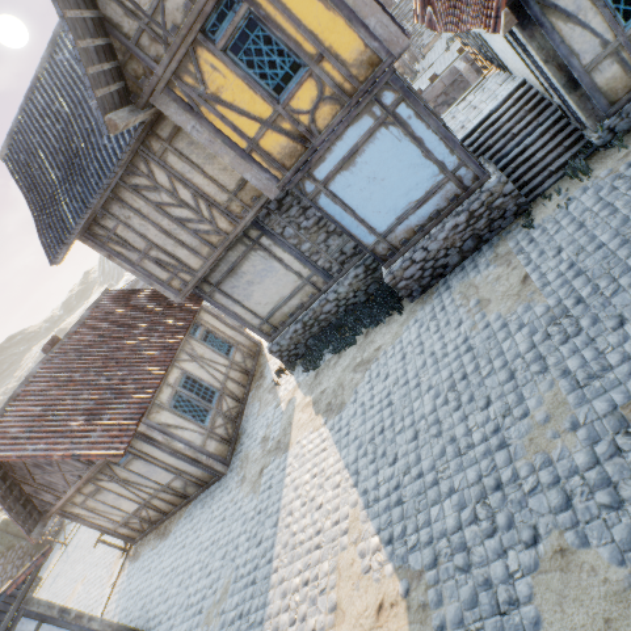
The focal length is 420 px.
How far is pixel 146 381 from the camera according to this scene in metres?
13.2

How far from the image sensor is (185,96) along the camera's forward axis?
25.8 ft

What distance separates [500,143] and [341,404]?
6.92 m

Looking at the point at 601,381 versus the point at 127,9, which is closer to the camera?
the point at 601,381

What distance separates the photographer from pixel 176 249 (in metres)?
11.0

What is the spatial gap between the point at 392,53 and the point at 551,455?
6.93 metres

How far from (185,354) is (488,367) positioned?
34.5 feet

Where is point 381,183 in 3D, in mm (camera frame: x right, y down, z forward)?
(1385, -2789, 8519)

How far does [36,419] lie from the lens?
1240cm

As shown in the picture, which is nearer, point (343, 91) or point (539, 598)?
point (539, 598)

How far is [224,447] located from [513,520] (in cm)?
978

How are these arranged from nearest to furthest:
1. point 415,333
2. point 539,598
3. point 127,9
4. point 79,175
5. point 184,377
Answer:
point 539,598
point 127,9
point 415,333
point 79,175
point 184,377

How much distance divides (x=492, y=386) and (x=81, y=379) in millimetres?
12122

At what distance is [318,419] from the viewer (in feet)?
34.4

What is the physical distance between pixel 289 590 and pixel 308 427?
347 cm

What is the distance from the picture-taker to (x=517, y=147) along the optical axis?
8.64 metres

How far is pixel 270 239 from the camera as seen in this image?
11211 millimetres

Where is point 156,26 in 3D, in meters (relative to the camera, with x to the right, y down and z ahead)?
(-2.77, -5.06, 7.14)

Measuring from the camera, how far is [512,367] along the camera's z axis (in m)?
6.52

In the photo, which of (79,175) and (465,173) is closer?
(465,173)

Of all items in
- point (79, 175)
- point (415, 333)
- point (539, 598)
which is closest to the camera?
point (539, 598)

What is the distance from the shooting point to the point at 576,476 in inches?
193

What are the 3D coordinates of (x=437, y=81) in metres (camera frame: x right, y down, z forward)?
(5.91, -11.30, 19.12)
